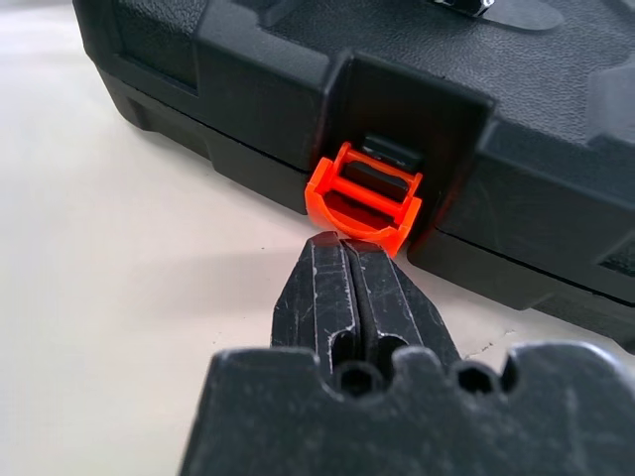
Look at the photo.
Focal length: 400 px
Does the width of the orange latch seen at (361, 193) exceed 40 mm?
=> No.
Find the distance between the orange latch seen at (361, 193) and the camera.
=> 10.1 cm.
